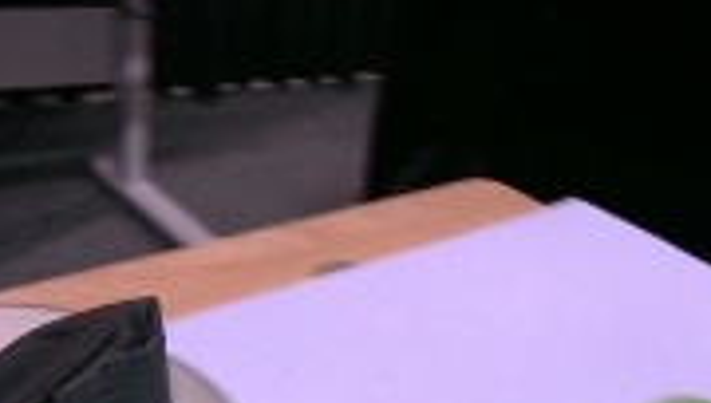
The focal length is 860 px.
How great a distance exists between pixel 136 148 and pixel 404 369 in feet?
5.21

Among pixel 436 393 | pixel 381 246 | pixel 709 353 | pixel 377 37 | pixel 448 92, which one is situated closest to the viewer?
pixel 436 393

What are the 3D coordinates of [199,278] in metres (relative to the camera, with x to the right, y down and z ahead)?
(-0.097, 0.051, 0.573)

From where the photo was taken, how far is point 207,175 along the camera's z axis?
85.03 inches

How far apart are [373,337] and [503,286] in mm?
123

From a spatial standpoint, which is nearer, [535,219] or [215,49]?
[535,219]

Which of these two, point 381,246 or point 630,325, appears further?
point 381,246

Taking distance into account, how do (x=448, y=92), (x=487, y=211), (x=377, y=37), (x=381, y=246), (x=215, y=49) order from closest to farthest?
(x=381, y=246) → (x=487, y=211) → (x=448, y=92) → (x=215, y=49) → (x=377, y=37)

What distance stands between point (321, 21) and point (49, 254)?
4.281 feet

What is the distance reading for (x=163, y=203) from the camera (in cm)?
193.3

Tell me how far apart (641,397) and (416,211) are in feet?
0.94

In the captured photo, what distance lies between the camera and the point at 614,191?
58.36 inches

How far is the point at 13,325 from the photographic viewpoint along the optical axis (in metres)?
0.35

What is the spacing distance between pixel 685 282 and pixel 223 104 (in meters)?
2.09

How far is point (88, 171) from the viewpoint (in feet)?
6.90

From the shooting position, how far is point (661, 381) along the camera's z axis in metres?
0.50

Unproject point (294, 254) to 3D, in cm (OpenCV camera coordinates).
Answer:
(-4.1, 3.8, 62.0)

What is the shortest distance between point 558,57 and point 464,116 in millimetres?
233

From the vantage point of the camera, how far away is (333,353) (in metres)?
0.48

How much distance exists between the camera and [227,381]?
0.45 m

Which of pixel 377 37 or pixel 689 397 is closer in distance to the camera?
pixel 689 397

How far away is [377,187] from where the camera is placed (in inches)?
71.87

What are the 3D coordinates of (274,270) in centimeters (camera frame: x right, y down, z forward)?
(-5.2, 4.8, 59.6)
